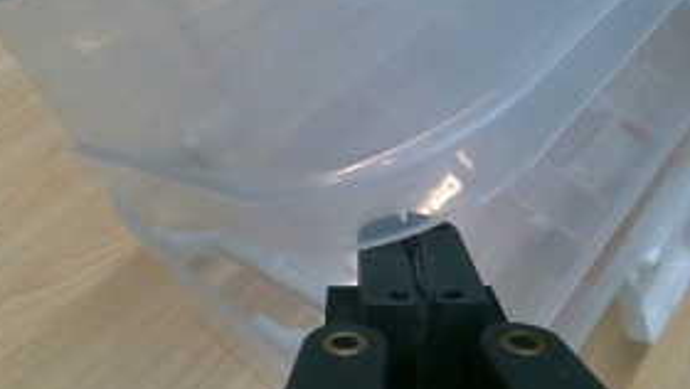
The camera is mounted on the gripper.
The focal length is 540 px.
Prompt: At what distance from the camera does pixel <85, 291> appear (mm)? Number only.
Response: 289

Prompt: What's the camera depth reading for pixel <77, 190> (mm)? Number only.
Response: 325

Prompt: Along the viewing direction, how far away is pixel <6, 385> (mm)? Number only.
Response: 259

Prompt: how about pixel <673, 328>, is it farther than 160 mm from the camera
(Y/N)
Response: Y.

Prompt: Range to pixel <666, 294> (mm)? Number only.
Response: 250

